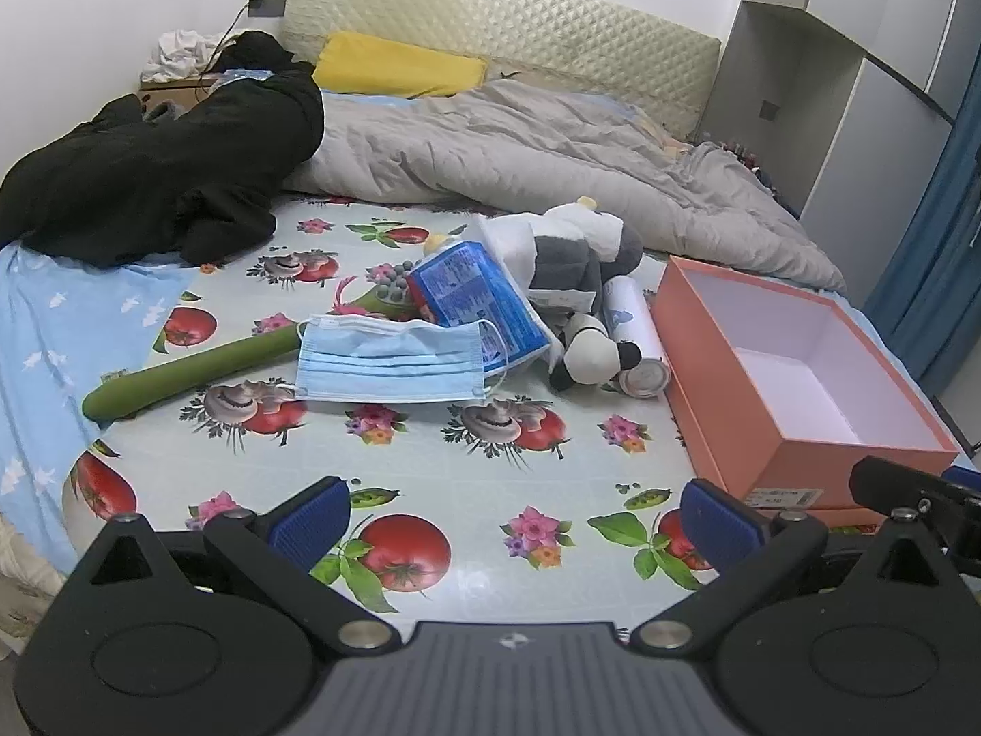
Held up as a printed transparency and seen from its printed side, which side of the long green plush would the light blue face mask be on, right or left?
Answer: Right.
Which way could the long green plush slide in the image and risk hitting the light blue face mask, right or left?
Answer: Right.
